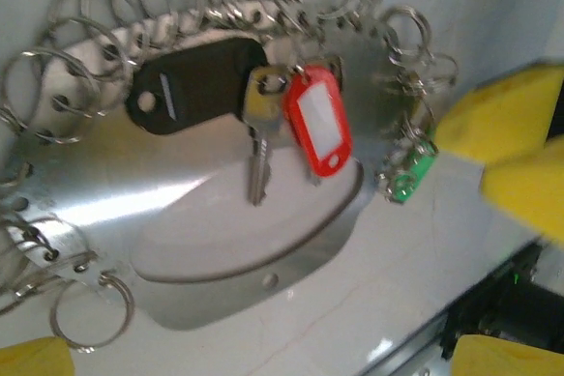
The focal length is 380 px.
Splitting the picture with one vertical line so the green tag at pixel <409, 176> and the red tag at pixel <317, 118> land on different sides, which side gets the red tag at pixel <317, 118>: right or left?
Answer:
left
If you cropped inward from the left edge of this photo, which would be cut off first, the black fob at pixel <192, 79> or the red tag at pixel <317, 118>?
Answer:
the black fob
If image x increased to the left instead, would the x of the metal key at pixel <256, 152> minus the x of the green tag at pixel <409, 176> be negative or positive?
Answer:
positive
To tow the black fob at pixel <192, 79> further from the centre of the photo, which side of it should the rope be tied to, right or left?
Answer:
left
